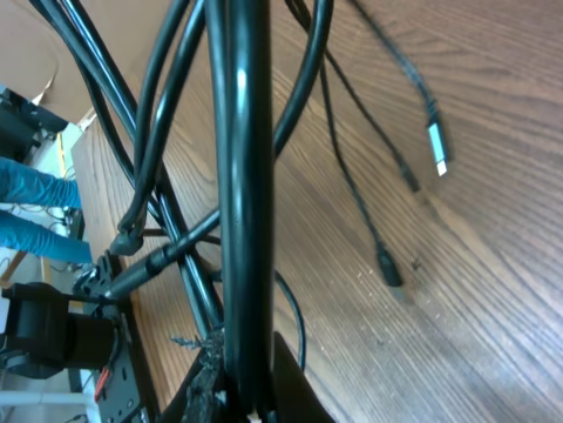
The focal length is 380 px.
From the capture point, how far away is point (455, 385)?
27.6cm

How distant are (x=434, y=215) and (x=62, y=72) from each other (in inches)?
30.95

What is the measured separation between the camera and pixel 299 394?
0.06 metres

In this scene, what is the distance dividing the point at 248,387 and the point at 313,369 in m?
0.29

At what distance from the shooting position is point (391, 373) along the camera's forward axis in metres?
0.30

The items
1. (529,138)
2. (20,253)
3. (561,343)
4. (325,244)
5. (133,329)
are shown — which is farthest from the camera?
(20,253)

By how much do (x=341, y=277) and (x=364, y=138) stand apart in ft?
0.48

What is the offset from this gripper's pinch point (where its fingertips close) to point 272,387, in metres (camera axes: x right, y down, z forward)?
(0.005, -0.004, -0.028)

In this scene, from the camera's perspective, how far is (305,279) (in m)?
0.38

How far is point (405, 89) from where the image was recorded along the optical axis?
388mm

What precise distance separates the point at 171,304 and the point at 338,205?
0.24 meters

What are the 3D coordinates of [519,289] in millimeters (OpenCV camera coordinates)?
(166, 55, 276)

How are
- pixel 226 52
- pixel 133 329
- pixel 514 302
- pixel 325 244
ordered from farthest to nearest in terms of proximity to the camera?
pixel 133 329 → pixel 325 244 → pixel 514 302 → pixel 226 52

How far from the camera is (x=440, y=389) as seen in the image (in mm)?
281

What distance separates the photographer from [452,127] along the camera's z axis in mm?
346

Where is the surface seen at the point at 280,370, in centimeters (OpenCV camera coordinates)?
(0.0, 2.9, 7.1)

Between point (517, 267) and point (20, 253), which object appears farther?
point (20, 253)

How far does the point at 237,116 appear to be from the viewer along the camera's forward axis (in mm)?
62

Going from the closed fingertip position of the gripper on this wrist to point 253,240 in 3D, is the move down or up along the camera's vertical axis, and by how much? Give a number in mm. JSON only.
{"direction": "up", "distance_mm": 29}

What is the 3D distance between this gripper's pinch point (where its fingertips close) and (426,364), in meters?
0.24

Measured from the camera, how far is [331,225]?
1.249 feet

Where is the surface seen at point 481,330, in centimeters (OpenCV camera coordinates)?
(14.2, 8.5, 28.0)

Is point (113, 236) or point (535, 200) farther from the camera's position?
point (113, 236)

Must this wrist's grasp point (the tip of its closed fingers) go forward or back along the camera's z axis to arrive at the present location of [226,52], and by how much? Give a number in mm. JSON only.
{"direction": "back", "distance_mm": 33}

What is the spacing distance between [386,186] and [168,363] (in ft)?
1.03

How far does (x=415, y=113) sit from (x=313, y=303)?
0.21m

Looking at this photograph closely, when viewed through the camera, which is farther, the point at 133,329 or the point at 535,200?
the point at 133,329
